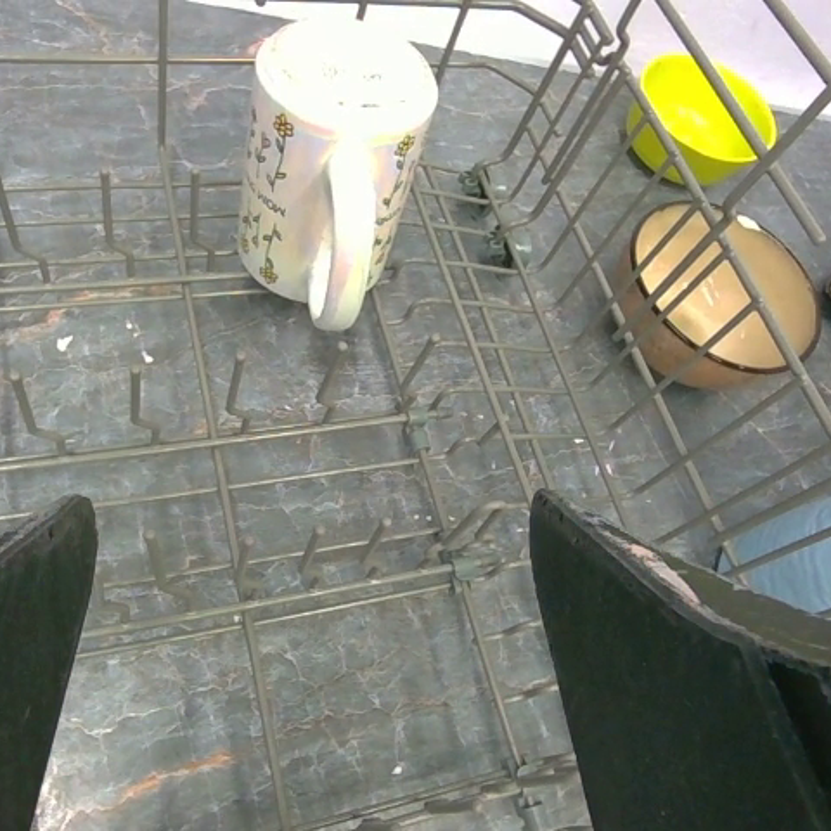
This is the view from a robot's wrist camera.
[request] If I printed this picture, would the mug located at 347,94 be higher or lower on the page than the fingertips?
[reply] higher
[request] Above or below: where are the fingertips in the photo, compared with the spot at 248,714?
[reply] above
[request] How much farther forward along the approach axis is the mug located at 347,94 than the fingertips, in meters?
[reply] 0.242
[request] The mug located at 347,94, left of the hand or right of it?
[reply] right
